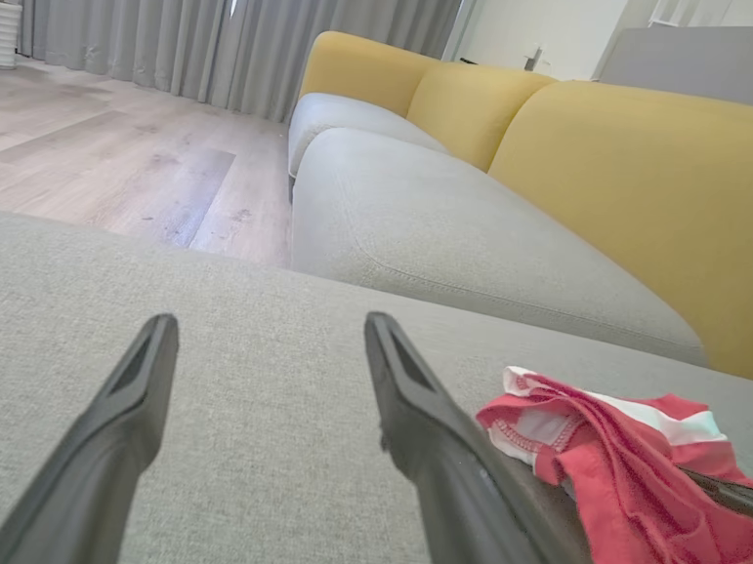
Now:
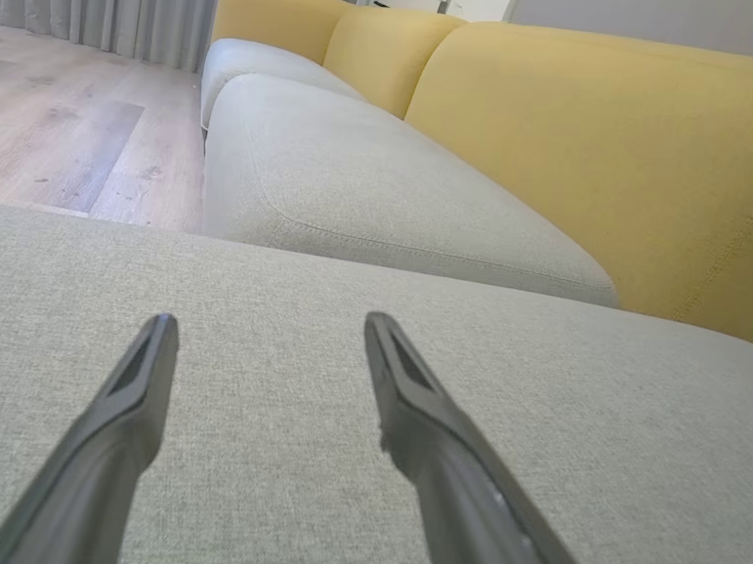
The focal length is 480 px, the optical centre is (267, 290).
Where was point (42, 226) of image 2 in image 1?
[194, 261]
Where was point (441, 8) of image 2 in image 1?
[529, 65]
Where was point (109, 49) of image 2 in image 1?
[205, 101]
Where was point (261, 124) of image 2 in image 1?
[352, 176]
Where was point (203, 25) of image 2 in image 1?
[292, 80]
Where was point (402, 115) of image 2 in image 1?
[486, 169]
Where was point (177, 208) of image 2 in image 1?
[264, 248]
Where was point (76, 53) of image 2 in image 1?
[177, 104]
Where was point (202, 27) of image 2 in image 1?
[291, 82]
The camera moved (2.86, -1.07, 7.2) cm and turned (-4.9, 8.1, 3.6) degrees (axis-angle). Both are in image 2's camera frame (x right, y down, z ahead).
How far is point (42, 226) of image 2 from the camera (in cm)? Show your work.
Same point in image 1: (194, 261)
Lens distortion: small
With the camera's turn undone = (194, 261) rotated by (4.9, -8.1, -3.6) degrees = (119, 225)
Parallax in x = 119 - 42 = 77 px
Pixels from centre = 119 - 267 = -148 px
Depth = (focal length * move right - pixels from centre * move ahead) / parallax = (480 * 2.86 - (-148) * 7.2) / 77 = (1372.8 - (-1065.6)) / 77 = 2438.4 / 77 = 31.7 cm
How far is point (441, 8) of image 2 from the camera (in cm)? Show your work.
Same point in image 1: (529, 65)
Lens distortion: small
With the camera's turn undone = (529, 65) rotated by (4.9, -8.1, -3.6) degrees = (441, 15)
Parallax in y = 15 - 8 = 7 px, too small to triangulate
Depth by eye ~ 203.9 cm
